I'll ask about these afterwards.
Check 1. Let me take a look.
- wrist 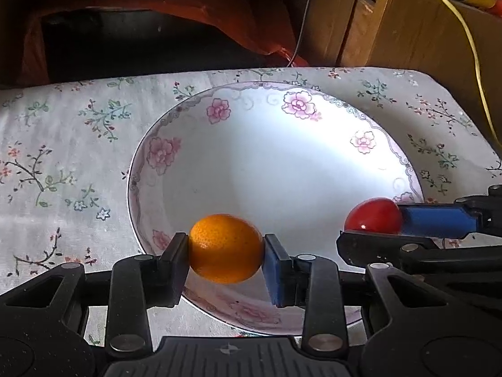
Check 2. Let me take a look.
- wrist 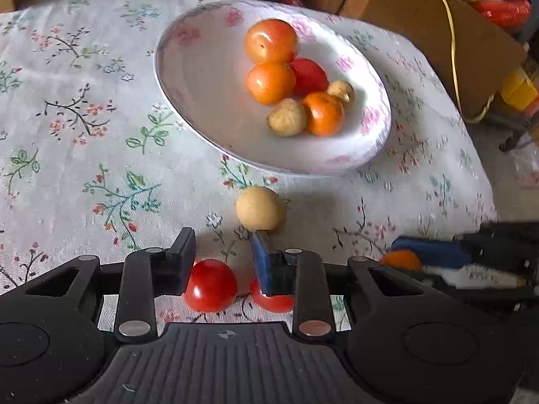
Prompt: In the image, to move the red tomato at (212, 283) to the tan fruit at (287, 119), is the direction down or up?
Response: up

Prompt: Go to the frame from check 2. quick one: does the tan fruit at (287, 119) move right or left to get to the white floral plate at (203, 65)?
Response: left

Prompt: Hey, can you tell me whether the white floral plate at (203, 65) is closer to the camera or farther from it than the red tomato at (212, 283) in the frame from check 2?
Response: farther

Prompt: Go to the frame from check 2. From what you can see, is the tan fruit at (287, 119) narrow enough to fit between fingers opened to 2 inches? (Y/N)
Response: Y

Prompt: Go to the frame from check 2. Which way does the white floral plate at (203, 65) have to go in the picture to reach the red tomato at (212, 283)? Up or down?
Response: down

